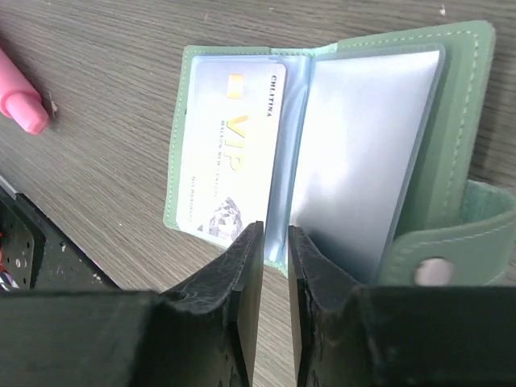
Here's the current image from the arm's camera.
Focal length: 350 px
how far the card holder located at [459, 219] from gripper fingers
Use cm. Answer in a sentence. The card holder located at [459, 219] sits 7.4 cm from the gripper's fingertips.
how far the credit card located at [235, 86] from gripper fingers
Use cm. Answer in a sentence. The credit card located at [235, 86] sits 7.2 cm from the gripper's fingertips.
